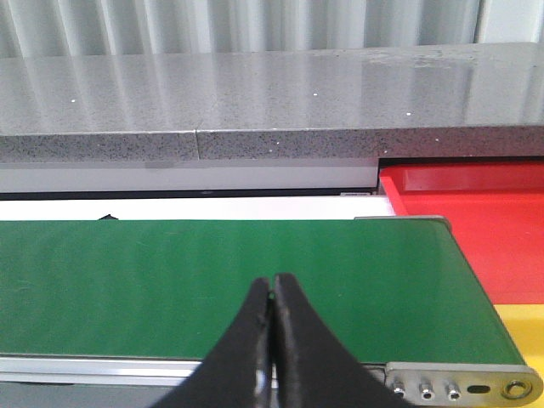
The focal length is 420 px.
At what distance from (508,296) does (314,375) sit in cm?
36.8

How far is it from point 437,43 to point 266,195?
0.66 meters

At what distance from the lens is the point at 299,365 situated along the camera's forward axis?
71 mm

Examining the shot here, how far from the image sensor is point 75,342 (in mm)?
250

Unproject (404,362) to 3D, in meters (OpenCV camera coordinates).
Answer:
(0.072, 0.090, 0.226)

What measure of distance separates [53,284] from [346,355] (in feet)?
0.92

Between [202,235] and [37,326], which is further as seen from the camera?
[202,235]

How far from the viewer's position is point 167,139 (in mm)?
517

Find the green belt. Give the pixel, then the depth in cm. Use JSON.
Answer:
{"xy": [213, 281], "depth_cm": 29.3}

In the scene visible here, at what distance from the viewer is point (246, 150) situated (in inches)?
20.30

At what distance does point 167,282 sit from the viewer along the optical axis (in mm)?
295

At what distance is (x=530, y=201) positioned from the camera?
510mm

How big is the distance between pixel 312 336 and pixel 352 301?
0.20 meters

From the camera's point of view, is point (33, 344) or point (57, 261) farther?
point (57, 261)

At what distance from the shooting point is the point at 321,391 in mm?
63

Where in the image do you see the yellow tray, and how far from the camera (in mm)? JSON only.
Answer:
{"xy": [526, 326], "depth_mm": 305}

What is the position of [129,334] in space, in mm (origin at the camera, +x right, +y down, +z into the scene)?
(-84, 84, 254)

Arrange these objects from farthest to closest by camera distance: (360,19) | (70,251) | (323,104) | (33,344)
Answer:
(360,19), (323,104), (70,251), (33,344)

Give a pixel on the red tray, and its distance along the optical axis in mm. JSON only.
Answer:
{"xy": [476, 221], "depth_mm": 479}

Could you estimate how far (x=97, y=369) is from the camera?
0.24m
